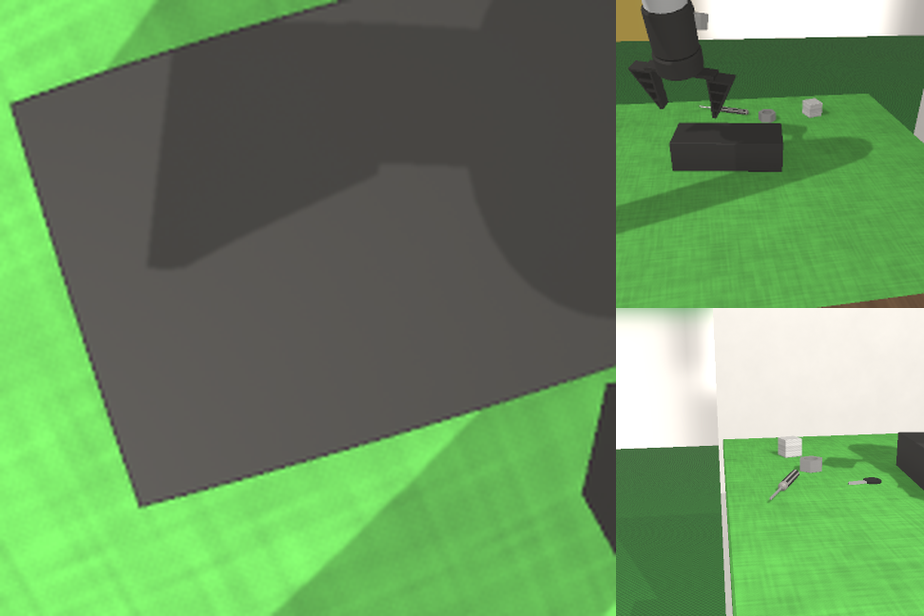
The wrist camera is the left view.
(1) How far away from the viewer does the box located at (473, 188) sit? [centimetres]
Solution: 16.2
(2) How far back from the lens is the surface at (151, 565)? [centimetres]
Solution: 22.0
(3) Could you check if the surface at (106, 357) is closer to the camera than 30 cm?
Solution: Yes
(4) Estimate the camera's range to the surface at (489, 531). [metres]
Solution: 0.224
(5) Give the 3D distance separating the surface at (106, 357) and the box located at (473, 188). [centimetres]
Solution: 7.3
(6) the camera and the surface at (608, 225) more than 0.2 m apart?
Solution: No
